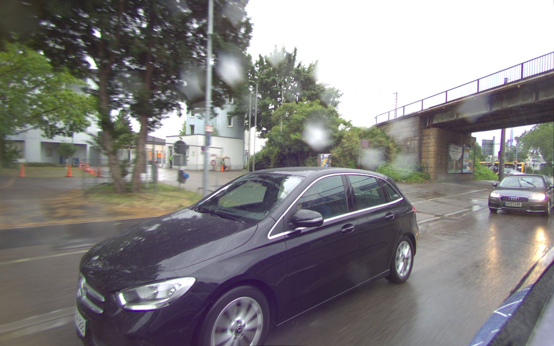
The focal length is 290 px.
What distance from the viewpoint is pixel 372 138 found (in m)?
20.5

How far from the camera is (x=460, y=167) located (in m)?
27.9

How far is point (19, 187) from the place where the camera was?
11.4 meters

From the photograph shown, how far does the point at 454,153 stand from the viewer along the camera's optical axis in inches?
1051

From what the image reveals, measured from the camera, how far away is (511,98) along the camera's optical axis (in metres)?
18.4

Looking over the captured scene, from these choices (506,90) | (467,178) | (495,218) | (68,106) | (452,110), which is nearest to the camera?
(495,218)

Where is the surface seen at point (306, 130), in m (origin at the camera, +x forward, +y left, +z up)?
(20.39, -2.40, 2.69)

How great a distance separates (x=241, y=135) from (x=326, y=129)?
63.0 feet

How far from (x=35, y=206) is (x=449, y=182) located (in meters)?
25.9

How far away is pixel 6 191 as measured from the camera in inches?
405

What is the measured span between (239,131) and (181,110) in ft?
78.0

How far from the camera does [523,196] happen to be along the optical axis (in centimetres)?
979

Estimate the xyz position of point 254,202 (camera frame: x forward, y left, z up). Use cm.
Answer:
(407, 27, -45)

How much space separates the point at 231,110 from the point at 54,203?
25.4 m

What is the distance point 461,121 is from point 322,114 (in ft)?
46.1

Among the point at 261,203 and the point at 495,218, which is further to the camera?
the point at 495,218

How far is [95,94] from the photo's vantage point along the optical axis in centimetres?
951

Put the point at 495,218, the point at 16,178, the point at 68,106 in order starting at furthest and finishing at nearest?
the point at 68,106, the point at 16,178, the point at 495,218

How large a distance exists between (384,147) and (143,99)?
633 inches

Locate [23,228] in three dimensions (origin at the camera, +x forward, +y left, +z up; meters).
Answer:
(5.79, 5.06, -1.14)

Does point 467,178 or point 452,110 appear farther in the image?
point 467,178

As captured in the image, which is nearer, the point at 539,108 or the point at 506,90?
the point at 506,90

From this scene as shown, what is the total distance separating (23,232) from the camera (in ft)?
18.1
